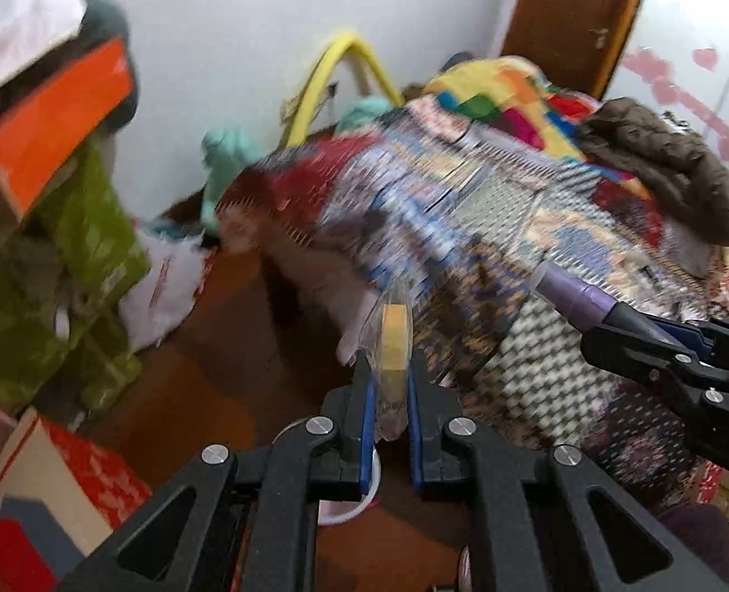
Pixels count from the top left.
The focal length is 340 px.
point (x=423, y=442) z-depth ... 7.6 centimetres.
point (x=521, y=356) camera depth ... 40.3 centimetres.
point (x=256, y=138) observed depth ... 112.0 centimetres.
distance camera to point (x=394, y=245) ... 41.5 centimetres.
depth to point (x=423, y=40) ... 149.7 centimetres.
